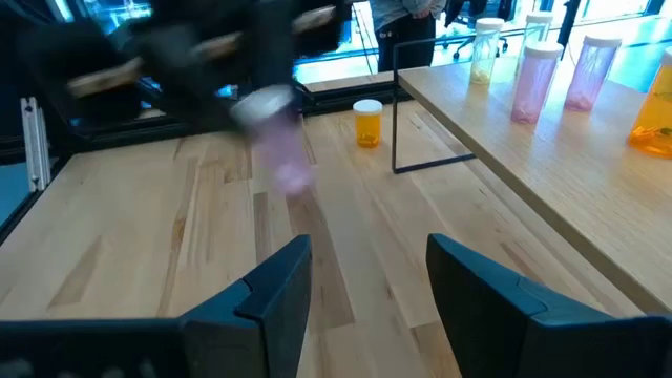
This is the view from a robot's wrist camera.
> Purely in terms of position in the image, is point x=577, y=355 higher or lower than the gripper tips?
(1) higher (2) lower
2
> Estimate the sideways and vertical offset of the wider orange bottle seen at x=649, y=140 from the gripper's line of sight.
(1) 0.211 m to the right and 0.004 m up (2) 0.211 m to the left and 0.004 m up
1
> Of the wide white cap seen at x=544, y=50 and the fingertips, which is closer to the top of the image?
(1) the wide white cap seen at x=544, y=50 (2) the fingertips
1
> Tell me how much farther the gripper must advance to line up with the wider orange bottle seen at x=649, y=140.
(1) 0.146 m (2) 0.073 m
1
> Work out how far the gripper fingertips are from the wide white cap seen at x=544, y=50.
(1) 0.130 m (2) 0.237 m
2
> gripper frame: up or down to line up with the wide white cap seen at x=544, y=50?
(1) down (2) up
2
